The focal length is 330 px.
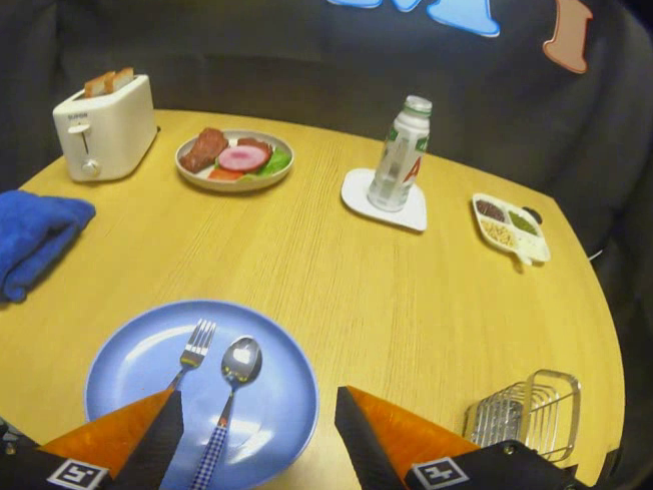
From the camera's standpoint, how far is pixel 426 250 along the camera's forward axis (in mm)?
447

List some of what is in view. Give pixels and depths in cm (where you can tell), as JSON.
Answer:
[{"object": "fork", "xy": [196, 350], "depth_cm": 26.7}, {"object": "bottle", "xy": [402, 156], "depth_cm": 43.7}, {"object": "wire cutlery holder", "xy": [533, 413]}, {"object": "white toaster", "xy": [104, 129], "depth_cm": 38.2}, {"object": "spoon", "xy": [235, 374], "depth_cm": 25.4}, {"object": "blue plate", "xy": [142, 374], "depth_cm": 23.5}]

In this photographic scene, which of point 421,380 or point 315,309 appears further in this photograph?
point 315,309

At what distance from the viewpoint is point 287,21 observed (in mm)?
503

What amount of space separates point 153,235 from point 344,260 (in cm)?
24.7

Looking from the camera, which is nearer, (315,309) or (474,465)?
(474,465)

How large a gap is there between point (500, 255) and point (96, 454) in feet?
1.785

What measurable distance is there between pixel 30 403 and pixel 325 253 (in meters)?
0.392

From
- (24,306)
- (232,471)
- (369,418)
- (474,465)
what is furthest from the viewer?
(24,306)

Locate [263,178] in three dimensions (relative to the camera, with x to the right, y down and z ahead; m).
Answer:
(-0.090, -0.113, 0.472)

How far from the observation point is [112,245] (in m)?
0.358

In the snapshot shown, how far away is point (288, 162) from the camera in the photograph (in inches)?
21.08

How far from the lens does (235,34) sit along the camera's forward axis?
0.536m

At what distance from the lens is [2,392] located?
171 millimetres

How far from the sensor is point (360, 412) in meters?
0.120

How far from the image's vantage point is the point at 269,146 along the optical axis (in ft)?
1.830

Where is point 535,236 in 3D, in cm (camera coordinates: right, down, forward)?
(39.1, -2.4, 52.0)

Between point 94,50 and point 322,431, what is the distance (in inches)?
41.04
